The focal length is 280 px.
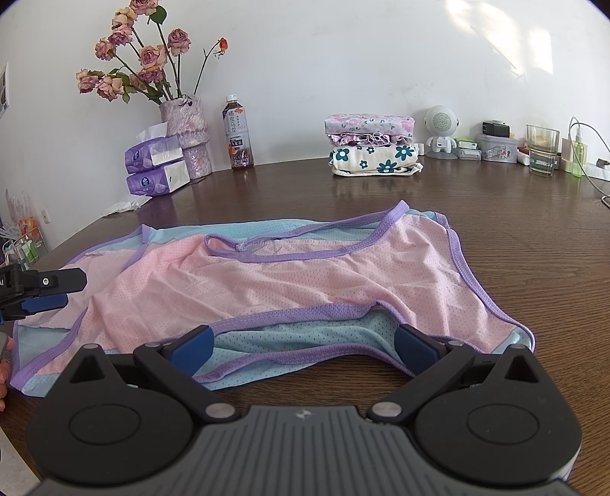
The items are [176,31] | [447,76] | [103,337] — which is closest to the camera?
[103,337]

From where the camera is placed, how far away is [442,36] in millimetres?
500

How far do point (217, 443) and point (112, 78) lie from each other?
0.82 meters

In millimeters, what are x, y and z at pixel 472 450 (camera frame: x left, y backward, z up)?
(-31, -37, -36)

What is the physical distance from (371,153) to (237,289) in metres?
0.38

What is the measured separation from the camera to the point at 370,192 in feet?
1.34

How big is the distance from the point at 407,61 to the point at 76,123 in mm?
1285

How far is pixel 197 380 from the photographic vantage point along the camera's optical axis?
143 millimetres

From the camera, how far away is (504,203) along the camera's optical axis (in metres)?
0.32

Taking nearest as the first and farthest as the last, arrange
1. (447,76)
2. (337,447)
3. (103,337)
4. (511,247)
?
1. (337,447)
2. (103,337)
3. (511,247)
4. (447,76)

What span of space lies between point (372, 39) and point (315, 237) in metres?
0.62

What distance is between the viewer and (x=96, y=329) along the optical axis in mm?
188

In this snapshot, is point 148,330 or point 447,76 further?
point 447,76

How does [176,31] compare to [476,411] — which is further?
[176,31]

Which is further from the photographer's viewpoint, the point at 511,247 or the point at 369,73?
the point at 369,73

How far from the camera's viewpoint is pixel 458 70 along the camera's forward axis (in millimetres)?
538

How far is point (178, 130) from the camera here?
2.137ft

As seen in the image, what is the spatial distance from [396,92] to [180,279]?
672 mm

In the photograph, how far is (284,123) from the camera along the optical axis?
0.71m

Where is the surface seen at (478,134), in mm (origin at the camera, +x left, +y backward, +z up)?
(-455, -593, 324)

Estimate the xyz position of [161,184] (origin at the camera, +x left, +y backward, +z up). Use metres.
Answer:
(0.345, -0.606, 0.176)

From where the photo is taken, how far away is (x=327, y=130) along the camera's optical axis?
1.608ft

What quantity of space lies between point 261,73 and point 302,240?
2.035 ft
